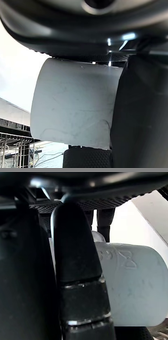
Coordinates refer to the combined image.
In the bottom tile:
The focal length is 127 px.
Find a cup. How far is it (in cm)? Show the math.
Position in the image: (134, 286)
Edges: (129, 244), (147, 326)
Apparent span = sqrt((147 - 129)^2 + (326 - 244)^2) = 84 px
Real span: about 4.9 cm
Depth = focal length * real span / apparent span = 127 * 4.9 / 84 = 7.4 cm
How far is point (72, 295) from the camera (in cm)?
5.2
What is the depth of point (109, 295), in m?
0.07
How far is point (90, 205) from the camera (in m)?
0.08
